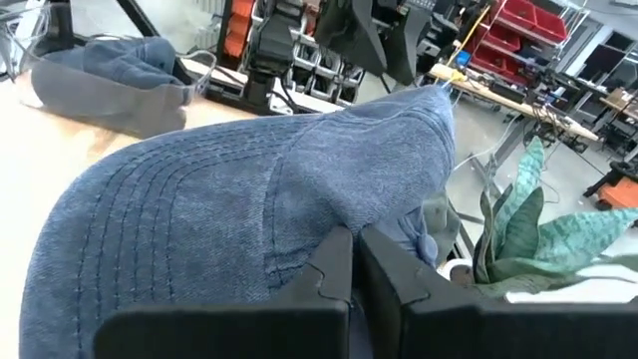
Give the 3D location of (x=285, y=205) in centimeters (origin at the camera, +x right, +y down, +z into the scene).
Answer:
(-1.3, 0.9, 12.1)

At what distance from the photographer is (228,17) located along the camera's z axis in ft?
8.263

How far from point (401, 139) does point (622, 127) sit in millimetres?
4850

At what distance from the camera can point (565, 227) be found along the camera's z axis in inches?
12.65

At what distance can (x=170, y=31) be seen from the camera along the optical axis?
117.63 inches

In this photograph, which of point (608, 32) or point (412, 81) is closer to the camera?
point (412, 81)

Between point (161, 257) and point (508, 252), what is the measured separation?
330mm

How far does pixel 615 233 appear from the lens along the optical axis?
29.1 centimetres

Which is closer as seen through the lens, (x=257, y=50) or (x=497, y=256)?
(x=497, y=256)

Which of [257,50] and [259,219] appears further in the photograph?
[257,50]

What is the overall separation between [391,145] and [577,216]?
0.307 m

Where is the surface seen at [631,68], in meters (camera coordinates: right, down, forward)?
(3.767, -1.394, 3.835)

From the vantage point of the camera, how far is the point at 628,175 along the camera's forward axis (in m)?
3.162

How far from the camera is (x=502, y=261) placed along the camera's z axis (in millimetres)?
316

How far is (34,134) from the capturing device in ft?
1.380

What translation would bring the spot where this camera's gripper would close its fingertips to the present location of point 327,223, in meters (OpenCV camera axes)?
(-0.008, -0.004, 0.006)

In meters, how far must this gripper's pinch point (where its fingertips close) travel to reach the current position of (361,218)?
0.008

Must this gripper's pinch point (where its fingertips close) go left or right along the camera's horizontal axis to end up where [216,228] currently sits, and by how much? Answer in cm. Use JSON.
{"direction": "left", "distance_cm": 5.0}

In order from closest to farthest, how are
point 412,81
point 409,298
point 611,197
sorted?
1. point 409,298
2. point 412,81
3. point 611,197

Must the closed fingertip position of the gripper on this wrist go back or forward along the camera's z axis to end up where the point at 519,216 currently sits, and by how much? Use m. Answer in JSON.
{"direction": "forward", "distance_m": 0.210}

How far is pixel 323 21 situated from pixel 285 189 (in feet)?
0.688

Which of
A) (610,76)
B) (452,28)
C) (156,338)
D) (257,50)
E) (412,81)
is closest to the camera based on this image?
(156,338)

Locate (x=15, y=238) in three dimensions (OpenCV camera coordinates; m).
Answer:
(-0.300, 0.054, 0.311)

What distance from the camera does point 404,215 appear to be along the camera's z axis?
12.1cm

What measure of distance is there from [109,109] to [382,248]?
1.650 ft

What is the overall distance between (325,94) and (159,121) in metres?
1.985

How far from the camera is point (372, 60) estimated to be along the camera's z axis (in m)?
0.249
